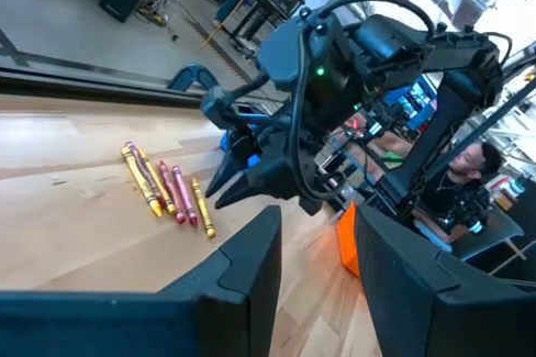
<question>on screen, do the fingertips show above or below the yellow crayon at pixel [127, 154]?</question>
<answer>Below.</answer>
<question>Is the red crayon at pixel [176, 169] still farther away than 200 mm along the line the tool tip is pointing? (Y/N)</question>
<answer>Y.</answer>
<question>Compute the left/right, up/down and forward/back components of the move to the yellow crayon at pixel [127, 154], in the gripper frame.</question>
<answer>Left 184 mm / down 65 mm / forward 261 mm.</answer>
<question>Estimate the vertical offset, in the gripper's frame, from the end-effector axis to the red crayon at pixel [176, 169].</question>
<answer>Down 97 mm.</answer>
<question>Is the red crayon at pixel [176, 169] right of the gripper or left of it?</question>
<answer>Left.</answer>
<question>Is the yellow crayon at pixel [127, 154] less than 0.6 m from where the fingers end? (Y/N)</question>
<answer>Y.</answer>
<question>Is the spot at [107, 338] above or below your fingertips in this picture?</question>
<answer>Below.</answer>
